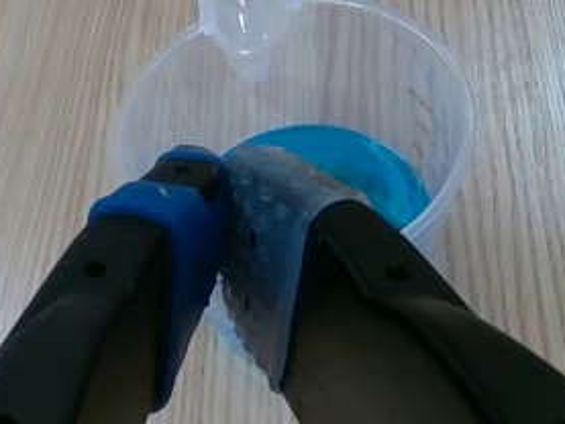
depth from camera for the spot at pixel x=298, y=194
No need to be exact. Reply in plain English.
About 11cm.
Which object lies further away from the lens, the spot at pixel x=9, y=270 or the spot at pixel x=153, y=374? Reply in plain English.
The spot at pixel x=9, y=270 is the more distant one.
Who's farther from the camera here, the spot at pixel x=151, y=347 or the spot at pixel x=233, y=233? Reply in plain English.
The spot at pixel x=233, y=233, by depth.
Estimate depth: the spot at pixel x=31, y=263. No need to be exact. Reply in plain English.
It's 30cm away.
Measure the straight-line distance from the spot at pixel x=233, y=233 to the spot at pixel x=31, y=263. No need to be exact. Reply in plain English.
Approximately 20cm.
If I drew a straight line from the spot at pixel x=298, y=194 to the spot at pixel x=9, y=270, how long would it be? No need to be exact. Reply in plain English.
They're about 22cm apart.
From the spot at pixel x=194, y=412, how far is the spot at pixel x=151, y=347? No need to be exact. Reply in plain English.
About 17cm, straight-line.
